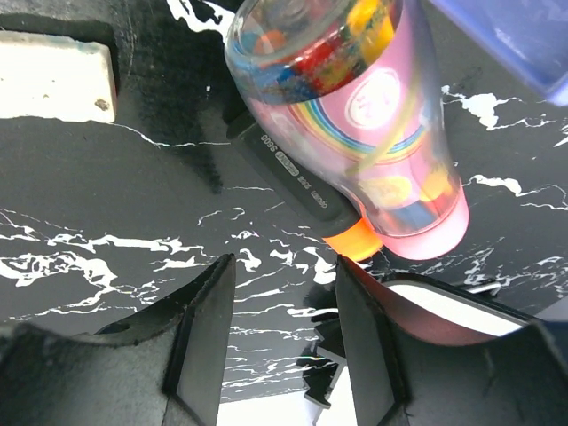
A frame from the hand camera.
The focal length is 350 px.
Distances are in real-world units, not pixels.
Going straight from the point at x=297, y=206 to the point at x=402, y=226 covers 42 millimeters.
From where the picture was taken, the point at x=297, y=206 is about 145 millimeters away.
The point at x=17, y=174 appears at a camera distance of 121 millimeters.
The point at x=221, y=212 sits 161 millimeters from the camera.
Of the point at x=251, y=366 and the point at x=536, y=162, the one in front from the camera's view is the point at x=536, y=162.
